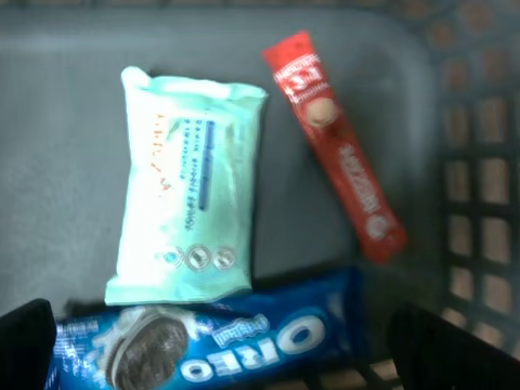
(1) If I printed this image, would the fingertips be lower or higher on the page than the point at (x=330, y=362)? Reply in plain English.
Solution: The fingertips are higher in the image.
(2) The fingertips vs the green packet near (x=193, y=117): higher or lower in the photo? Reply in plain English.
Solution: The fingertips are lower in the photo.
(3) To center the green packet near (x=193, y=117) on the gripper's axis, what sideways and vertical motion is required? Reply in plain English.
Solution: Move the gripper 13 millimetres left and 27 millimetres up.
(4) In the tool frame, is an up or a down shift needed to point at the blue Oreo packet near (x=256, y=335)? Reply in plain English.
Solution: Move down.
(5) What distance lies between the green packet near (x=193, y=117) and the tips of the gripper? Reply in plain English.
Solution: Around 121 millimetres, I'd say.
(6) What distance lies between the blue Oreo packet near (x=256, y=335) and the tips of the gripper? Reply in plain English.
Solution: Around 116 millimetres, I'd say.
